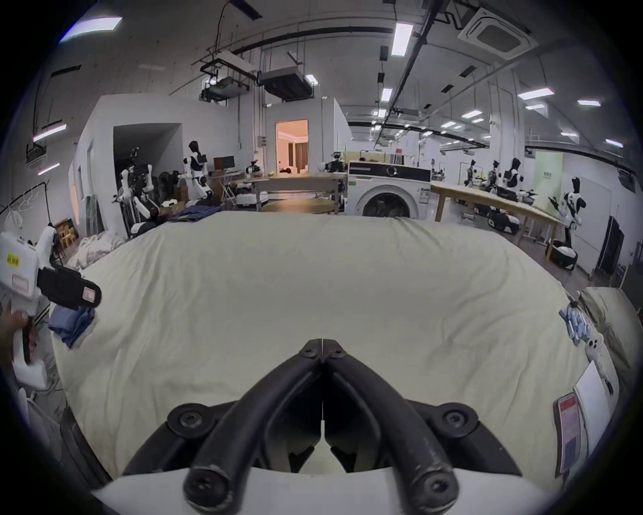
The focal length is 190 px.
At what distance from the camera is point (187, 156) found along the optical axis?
11.735 ft

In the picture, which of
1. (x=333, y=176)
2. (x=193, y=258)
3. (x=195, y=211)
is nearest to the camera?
(x=193, y=258)

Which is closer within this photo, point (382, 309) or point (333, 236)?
point (382, 309)

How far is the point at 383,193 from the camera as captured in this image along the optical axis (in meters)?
1.211

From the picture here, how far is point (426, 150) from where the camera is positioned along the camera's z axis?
19.850 feet

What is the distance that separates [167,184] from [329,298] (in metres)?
4.856

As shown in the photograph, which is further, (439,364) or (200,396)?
(439,364)

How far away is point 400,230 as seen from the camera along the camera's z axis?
71.0 centimetres

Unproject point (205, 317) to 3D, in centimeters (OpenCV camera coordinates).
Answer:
(-21.6, 11.1, 30.4)

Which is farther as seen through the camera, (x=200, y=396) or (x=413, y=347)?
(x=413, y=347)

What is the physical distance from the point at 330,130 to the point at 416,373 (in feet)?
21.230

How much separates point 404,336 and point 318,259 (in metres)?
0.296

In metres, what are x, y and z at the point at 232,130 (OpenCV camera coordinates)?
(-2.830, -4.072, 4.790)

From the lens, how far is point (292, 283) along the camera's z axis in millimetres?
406

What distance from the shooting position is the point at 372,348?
0.255 m

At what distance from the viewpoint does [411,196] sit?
3.854ft

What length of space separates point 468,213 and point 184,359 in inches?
213.57

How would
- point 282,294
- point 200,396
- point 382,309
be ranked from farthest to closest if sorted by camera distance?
point 282,294
point 382,309
point 200,396

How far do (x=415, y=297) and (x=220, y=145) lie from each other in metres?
6.279

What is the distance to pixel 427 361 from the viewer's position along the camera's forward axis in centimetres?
22.4

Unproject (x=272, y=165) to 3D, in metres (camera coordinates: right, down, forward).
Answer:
(-1.675, -3.185, 5.946)

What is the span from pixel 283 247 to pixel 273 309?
273mm

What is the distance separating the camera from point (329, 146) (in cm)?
538.7
